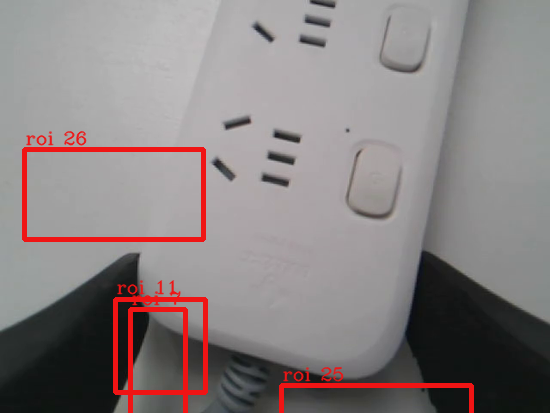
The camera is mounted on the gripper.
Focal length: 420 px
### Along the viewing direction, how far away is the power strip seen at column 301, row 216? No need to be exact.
11 centimeters

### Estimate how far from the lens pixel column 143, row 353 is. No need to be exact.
13 centimeters

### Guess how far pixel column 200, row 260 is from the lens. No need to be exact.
10 centimeters

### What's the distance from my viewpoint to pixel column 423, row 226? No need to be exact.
11 centimeters

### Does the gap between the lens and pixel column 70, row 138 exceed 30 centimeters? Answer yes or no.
no

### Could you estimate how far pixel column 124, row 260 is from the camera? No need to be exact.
11 centimeters

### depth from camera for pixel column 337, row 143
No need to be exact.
11 centimeters

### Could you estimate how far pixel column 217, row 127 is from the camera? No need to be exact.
11 centimeters

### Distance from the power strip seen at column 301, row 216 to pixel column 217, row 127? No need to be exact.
3 centimeters

